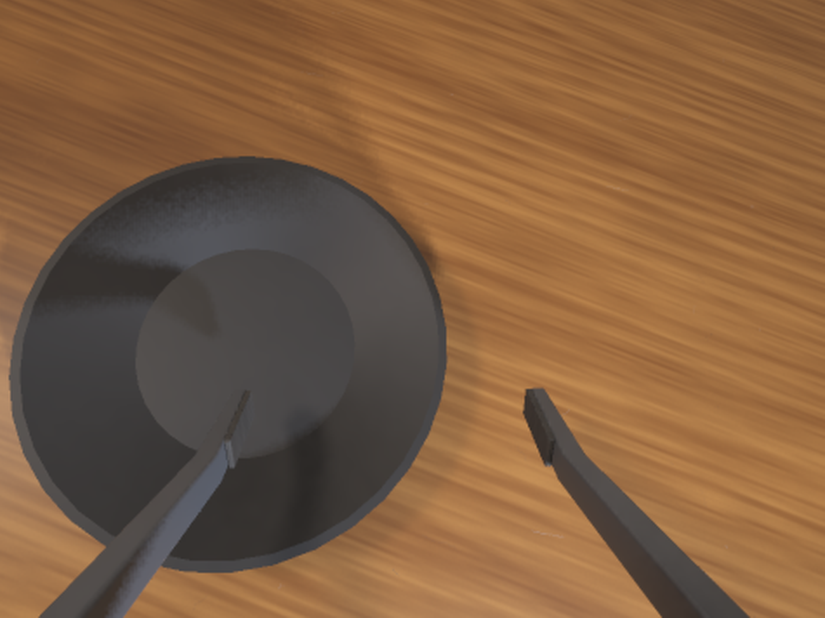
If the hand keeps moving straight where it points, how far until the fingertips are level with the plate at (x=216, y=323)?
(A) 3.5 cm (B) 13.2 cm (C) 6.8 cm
A
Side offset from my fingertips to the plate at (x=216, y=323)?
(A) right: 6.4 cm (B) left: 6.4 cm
B
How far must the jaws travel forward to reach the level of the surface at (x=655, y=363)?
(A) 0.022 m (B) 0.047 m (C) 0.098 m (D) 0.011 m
B
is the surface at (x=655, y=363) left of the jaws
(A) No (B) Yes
A
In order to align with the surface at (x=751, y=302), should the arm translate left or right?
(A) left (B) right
B
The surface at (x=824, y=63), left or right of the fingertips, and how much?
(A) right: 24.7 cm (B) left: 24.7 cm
A
